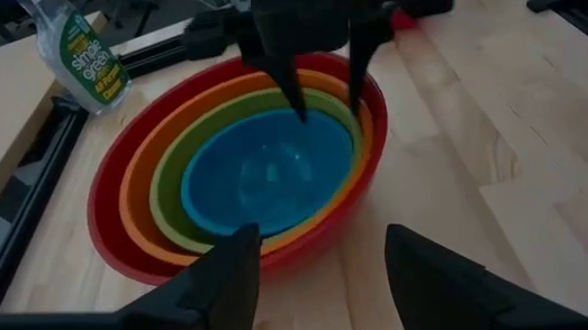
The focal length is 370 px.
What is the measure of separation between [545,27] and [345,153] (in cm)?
35.2

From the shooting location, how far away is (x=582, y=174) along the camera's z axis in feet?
1.018

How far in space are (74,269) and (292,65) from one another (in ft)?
1.132

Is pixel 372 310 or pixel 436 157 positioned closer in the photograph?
pixel 372 310

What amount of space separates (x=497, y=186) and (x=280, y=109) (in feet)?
0.716

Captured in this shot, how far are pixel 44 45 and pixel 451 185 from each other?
0.611m

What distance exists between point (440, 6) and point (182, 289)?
245 millimetres

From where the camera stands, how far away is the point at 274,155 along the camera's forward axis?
0.378 m

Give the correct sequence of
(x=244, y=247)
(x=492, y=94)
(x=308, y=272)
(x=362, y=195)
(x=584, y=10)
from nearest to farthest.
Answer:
(x=244, y=247) → (x=362, y=195) → (x=308, y=272) → (x=492, y=94) → (x=584, y=10)

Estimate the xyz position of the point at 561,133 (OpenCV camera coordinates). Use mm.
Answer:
(257, -31, 345)

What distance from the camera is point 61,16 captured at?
1.870ft

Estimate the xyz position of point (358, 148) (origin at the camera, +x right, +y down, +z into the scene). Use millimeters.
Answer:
(49, -12, 278)

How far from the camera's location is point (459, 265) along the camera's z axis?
78mm

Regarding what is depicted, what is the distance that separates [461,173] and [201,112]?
27.0cm

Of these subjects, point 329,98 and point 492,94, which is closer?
point 329,98

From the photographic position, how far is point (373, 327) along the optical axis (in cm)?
27.6

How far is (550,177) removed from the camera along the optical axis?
31.7cm

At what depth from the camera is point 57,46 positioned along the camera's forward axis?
56.8cm

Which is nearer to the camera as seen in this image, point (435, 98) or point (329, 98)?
point (329, 98)

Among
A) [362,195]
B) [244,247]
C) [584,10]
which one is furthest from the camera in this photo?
[584,10]

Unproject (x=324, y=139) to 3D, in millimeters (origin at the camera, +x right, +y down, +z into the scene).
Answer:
(28, -23, 341)

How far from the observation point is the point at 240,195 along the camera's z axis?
1.191ft

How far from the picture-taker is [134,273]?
243mm
